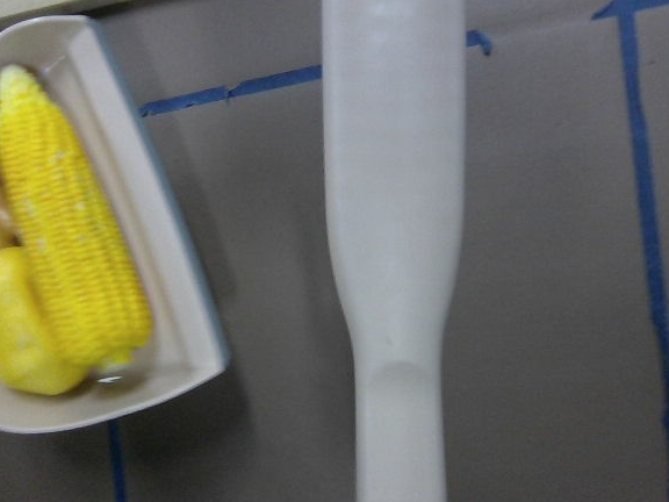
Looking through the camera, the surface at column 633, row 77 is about 330 millimetres away.
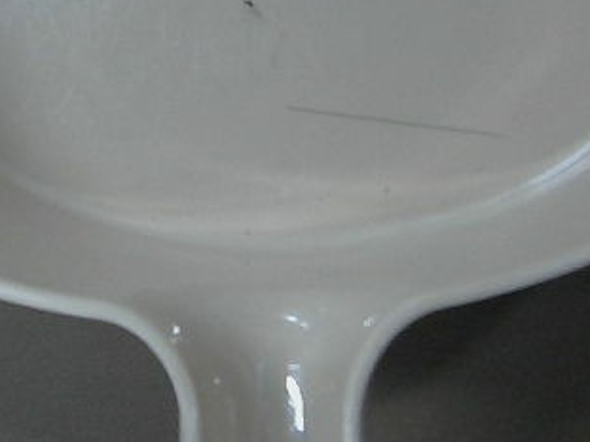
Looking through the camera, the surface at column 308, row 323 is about 154 millimetres away.
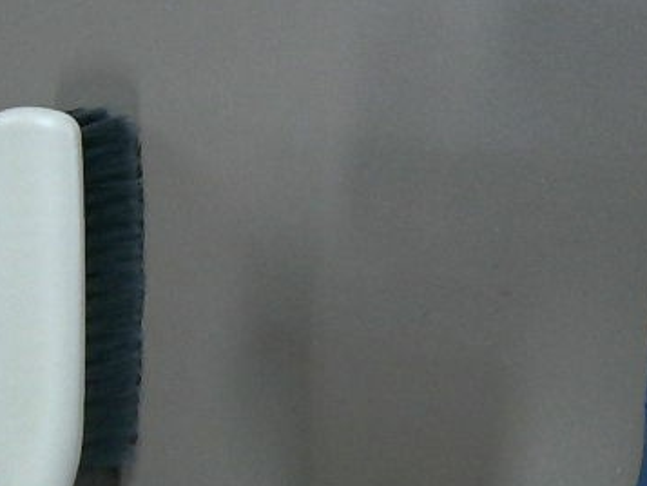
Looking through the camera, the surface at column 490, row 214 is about 331 millimetres away.
